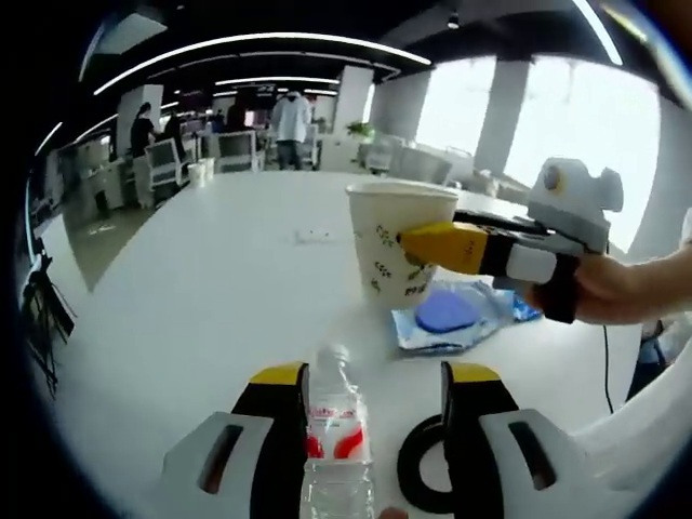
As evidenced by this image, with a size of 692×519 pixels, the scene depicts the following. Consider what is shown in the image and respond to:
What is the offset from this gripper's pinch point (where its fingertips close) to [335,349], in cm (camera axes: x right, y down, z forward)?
(-2.8, 2.6, 7.7)

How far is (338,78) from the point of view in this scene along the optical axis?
4111mm

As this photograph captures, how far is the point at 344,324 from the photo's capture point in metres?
0.281

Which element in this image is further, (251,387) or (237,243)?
(237,243)

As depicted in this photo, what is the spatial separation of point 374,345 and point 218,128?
145.40 inches

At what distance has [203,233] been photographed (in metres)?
0.392

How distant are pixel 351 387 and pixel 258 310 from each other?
0.558ft

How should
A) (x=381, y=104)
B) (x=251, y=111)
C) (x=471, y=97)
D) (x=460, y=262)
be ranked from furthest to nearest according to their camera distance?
(x=381, y=104) → (x=471, y=97) → (x=251, y=111) → (x=460, y=262)

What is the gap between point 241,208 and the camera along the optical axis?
0.512m

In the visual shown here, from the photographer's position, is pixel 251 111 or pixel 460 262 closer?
pixel 460 262

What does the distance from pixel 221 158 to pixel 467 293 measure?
2.563 metres

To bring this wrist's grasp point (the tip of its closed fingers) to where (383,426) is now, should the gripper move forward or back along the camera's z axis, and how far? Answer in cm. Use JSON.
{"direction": "forward", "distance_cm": 5.6}

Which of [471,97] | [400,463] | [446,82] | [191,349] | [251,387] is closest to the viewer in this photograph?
[251,387]

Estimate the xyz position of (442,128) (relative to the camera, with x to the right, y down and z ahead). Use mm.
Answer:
(1257, -2352, 3231)

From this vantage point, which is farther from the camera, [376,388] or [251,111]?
[251,111]

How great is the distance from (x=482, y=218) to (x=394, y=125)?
545.2 cm

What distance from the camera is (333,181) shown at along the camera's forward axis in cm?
81.8

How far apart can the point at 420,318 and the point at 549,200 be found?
21.3cm

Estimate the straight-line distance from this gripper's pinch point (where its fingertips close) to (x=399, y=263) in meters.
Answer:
0.060

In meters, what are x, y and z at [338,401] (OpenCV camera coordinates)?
(-0.022, 0.100, 0.148)

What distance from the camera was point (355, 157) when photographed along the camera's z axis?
2930 millimetres

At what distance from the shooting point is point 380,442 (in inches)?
6.52

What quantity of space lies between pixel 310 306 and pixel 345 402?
0.546ft

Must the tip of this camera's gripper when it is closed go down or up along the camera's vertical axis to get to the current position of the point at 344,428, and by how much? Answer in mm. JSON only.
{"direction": "down", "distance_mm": 62}

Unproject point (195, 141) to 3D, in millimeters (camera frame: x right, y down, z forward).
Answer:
(-2438, -1768, 2159)

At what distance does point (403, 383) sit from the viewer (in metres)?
0.225

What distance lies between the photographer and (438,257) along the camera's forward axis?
12.5cm
